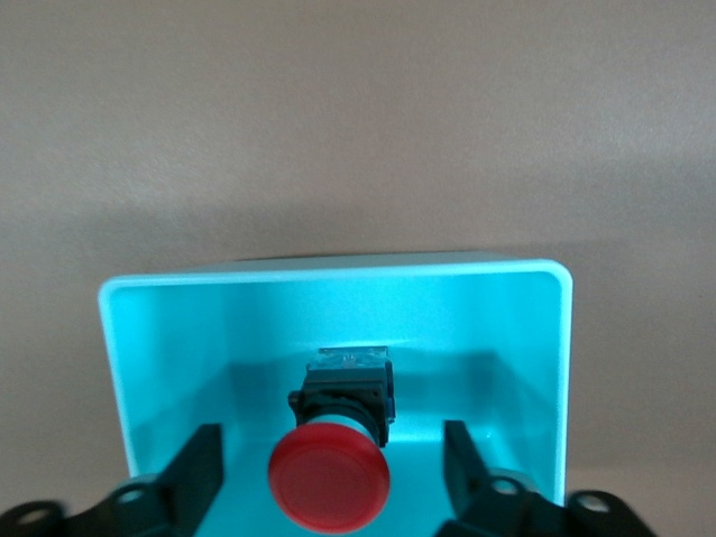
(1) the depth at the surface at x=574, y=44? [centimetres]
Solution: 17.7
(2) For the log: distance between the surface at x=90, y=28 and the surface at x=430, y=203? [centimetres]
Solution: 17.1
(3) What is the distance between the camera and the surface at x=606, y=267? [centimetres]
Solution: 19.1
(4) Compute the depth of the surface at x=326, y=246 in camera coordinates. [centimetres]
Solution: 20.1
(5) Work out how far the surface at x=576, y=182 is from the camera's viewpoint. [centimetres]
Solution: 18.6
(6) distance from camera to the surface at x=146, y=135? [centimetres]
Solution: 20.0
